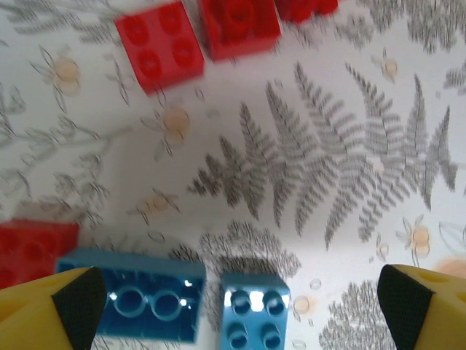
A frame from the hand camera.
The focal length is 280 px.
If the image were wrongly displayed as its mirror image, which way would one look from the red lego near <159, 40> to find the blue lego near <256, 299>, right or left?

left

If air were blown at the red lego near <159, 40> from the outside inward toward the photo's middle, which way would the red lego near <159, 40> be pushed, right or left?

right

